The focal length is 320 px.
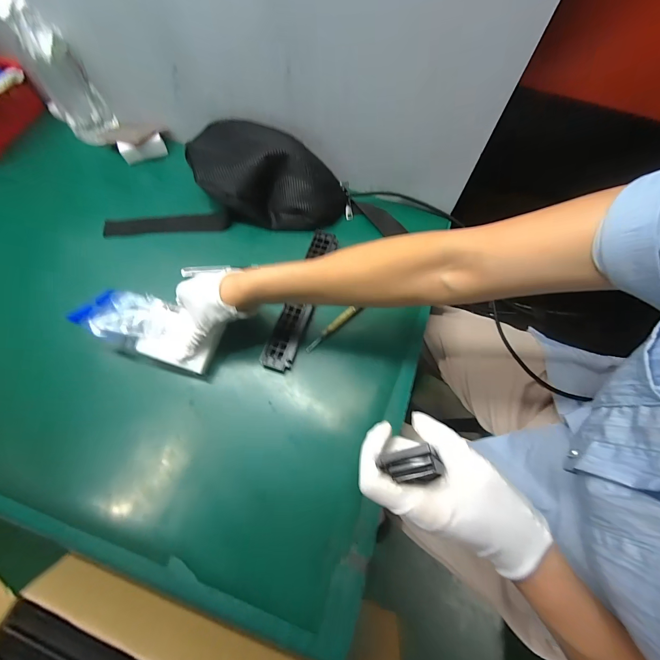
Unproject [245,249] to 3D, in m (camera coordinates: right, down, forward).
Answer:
(-0.142, -0.136, 0.534)

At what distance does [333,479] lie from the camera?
400mm

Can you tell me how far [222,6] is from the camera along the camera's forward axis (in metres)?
0.357

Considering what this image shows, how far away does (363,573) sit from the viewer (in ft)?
1.105

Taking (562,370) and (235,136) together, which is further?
(235,136)

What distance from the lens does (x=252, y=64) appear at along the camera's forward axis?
0.411 m

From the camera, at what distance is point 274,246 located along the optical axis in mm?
528

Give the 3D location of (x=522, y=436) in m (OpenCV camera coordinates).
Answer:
(0.244, 0.136, 0.401)

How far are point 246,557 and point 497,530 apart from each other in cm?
27.2

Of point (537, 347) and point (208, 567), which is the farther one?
point (537, 347)

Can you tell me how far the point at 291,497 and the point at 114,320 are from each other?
0.312 m

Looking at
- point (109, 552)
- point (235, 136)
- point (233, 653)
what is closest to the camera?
point (109, 552)

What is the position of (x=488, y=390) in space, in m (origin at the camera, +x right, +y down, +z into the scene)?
(0.243, 0.094, 0.486)

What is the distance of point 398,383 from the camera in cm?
43.4

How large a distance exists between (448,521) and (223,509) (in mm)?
272

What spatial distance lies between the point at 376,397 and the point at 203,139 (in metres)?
0.468

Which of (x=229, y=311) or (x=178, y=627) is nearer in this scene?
(x=229, y=311)

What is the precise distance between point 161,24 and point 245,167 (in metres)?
0.190

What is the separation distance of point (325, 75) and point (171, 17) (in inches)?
7.86

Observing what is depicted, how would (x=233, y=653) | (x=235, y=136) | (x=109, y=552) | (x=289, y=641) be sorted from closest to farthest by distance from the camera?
(x=289, y=641)
(x=109, y=552)
(x=233, y=653)
(x=235, y=136)

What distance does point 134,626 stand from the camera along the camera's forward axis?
0.384m

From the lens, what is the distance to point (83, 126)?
0.556 m

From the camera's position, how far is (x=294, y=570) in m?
0.341
